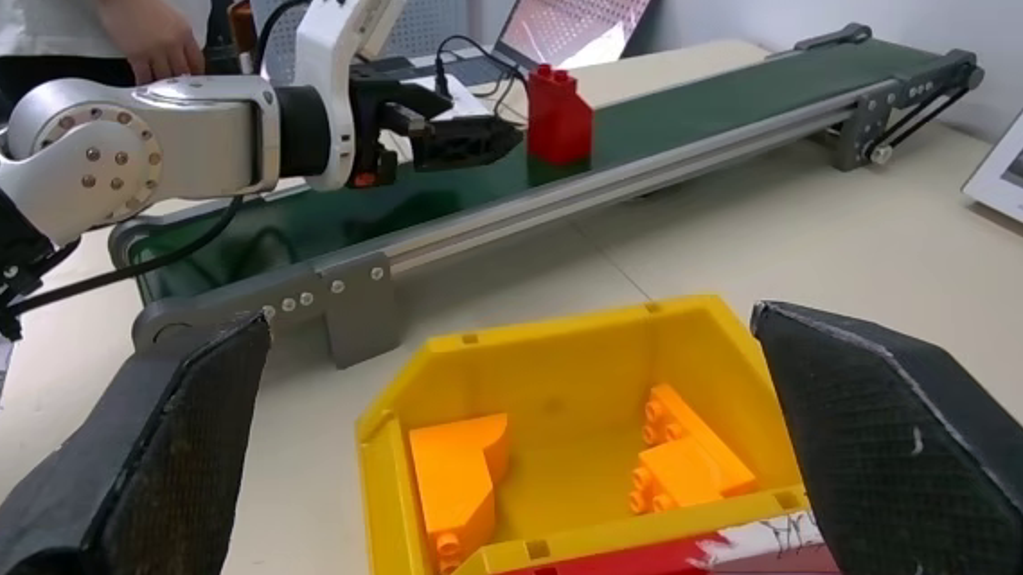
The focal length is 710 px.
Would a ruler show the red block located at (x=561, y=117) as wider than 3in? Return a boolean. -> false
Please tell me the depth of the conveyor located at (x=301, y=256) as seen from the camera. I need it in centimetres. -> 39.6
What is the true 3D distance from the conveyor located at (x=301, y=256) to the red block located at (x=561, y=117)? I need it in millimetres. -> 191
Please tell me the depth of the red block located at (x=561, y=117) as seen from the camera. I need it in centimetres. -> 45.6
